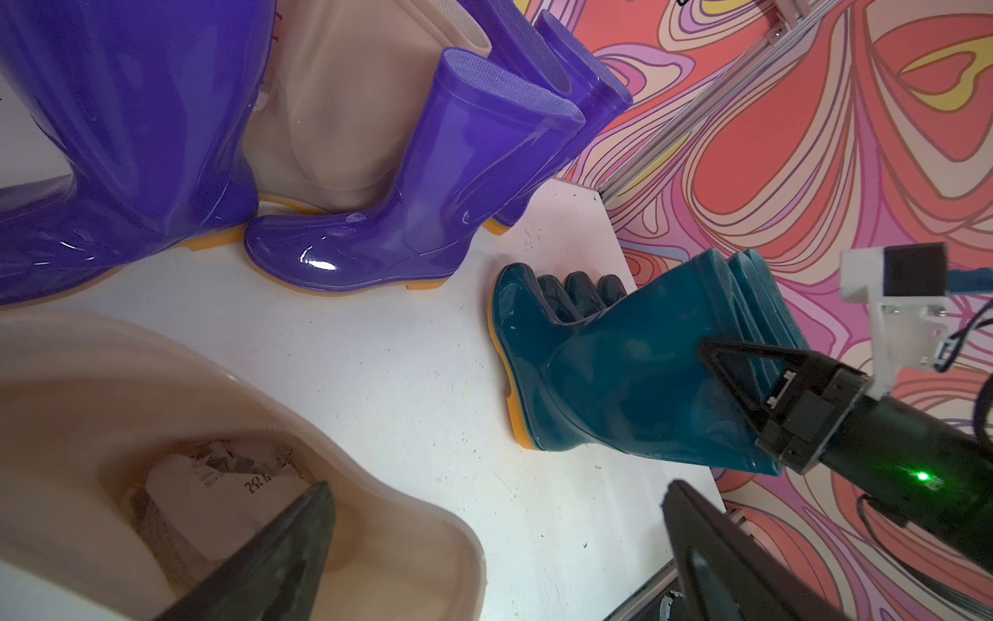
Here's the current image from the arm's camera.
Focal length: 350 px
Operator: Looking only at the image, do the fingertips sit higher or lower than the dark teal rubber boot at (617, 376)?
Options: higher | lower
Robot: lower
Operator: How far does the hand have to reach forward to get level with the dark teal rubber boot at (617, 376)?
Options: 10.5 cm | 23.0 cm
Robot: 23.0 cm
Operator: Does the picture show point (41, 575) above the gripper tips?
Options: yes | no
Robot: no
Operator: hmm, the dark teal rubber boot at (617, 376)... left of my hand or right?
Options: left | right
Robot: right
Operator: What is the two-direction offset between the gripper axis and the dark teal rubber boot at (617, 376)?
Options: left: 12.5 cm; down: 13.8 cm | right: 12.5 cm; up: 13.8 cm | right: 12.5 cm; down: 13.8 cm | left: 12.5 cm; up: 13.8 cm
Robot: right: 12.5 cm; down: 13.8 cm
